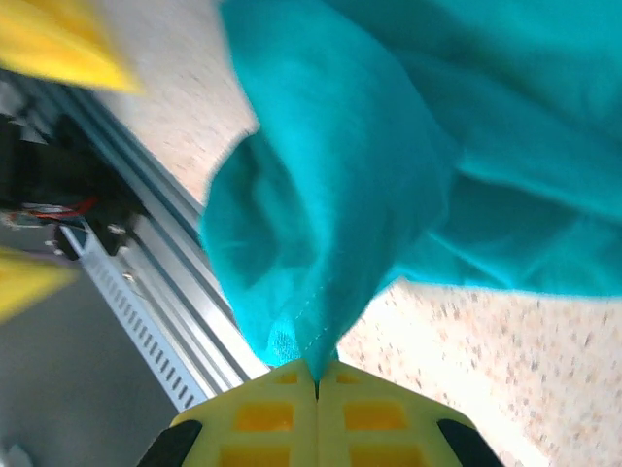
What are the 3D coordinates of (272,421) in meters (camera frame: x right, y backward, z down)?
(-0.008, -0.072, 0.035)

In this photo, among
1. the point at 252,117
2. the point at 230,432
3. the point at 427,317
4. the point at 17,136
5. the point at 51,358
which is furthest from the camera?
the point at 51,358

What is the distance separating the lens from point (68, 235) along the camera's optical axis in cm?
45.8

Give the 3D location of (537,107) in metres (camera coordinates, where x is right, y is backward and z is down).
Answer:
(0.116, -0.194, -0.067)

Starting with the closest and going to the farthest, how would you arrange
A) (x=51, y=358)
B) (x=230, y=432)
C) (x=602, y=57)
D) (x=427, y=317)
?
(x=230, y=432) → (x=602, y=57) → (x=427, y=317) → (x=51, y=358)

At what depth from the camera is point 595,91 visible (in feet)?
0.603

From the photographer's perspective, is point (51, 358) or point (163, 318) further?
point (51, 358)

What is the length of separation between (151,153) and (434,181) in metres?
0.299

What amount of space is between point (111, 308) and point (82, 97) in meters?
0.253

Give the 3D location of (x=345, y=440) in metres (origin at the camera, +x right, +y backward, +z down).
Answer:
(0.005, -0.058, 0.031)

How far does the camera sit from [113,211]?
39.6cm

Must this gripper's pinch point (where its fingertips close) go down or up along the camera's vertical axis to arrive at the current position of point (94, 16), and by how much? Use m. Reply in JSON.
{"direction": "up", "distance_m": 0.094}

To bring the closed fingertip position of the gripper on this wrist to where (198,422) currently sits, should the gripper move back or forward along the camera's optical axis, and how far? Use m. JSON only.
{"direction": "back", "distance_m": 0.030}

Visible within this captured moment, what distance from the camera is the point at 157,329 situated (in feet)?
1.213

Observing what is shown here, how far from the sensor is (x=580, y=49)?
7.20 inches

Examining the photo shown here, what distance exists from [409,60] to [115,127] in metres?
0.334

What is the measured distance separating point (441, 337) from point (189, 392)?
9.39 inches

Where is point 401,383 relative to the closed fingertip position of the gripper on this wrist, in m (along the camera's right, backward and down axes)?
(0.056, -0.152, 0.060)

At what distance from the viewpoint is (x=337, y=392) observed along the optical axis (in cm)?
7.3

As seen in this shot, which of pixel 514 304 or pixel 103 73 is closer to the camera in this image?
pixel 103 73

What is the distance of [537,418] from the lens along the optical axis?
20.5 centimetres

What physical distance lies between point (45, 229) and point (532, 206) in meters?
0.550

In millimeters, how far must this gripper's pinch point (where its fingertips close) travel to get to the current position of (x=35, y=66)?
126

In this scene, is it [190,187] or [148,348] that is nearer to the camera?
[190,187]

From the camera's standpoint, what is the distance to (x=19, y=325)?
0.525 metres

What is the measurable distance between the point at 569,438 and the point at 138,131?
0.425 metres

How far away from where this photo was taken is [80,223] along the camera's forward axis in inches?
17.40
